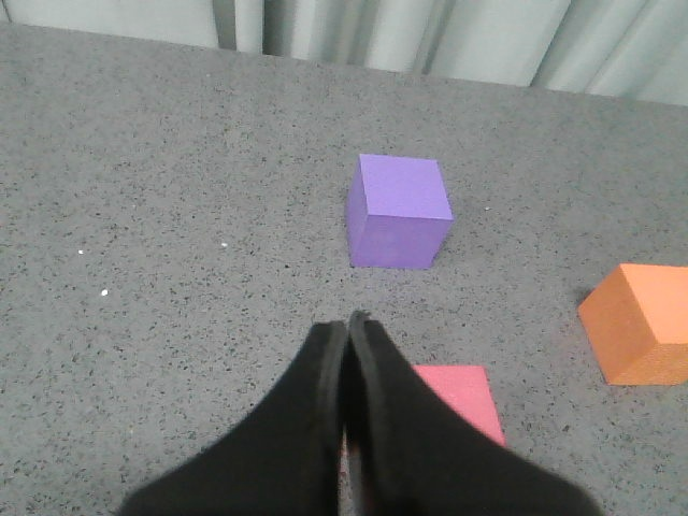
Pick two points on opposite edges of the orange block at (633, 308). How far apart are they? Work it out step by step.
True size ≈ 8.2 cm
Edge pixels: (633, 264), (633, 384)
Size in pixels = 384 - 264 = 120 px
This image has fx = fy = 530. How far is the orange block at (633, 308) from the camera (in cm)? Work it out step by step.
Depth = focal length * true size / size in pixels = 530 * 8.2 / 120 = 36.2 cm
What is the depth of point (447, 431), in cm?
7.3
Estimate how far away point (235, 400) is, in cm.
31.6
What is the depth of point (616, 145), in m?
0.559
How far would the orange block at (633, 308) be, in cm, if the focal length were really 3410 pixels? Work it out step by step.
Depth = focal length * true size / size in pixels = 3410 * 8.2 / 120 = 233.0 cm
